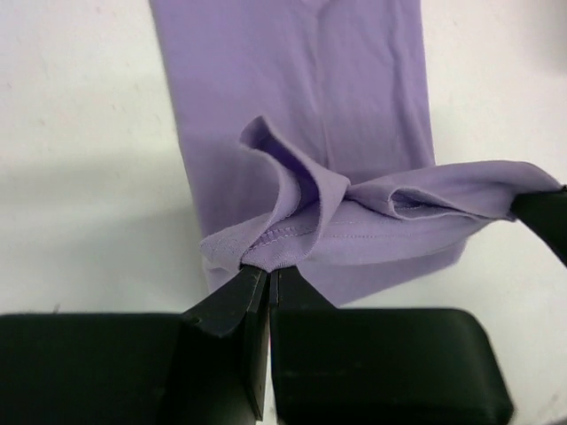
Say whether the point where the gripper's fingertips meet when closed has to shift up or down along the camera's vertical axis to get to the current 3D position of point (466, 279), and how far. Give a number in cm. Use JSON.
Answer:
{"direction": "down", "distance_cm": 4.5}

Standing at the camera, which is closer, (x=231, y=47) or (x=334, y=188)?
(x=334, y=188)

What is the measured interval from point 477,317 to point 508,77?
0.240 m

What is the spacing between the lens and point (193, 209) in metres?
0.259

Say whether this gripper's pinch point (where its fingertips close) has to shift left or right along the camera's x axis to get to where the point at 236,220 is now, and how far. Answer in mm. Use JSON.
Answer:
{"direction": "left", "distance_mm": 32}

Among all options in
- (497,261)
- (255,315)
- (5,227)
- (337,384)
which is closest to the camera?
(337,384)

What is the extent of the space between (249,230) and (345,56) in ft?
0.682

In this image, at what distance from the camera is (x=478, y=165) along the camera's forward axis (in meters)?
0.194

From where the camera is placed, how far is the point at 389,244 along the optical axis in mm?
168

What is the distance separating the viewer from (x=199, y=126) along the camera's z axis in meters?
0.255

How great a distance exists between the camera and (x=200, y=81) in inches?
9.95

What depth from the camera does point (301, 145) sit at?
280 millimetres

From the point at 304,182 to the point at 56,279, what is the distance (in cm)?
19.2

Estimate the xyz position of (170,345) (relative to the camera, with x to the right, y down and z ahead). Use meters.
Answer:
(-0.011, 0.012, 0.033)

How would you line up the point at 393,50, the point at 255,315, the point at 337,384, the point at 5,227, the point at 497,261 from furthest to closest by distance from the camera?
the point at 497,261 → the point at 393,50 → the point at 5,227 → the point at 255,315 → the point at 337,384

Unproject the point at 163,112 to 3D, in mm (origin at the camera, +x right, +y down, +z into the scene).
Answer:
(-88, -76, 248)

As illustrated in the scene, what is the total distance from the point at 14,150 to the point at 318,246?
0.698 ft

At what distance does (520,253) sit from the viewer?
359 millimetres

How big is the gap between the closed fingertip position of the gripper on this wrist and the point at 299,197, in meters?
0.029

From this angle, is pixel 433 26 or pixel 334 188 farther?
pixel 433 26

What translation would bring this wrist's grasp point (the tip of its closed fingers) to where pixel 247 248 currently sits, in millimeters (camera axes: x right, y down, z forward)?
(-8, -5, -21)

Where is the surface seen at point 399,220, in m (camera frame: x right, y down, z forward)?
(0.055, 0.002, 0.169)

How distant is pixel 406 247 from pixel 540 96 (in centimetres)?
29.9

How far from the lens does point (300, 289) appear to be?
95mm

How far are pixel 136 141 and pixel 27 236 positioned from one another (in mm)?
96

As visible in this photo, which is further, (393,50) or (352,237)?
(393,50)

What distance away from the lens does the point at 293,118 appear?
0.903 ft
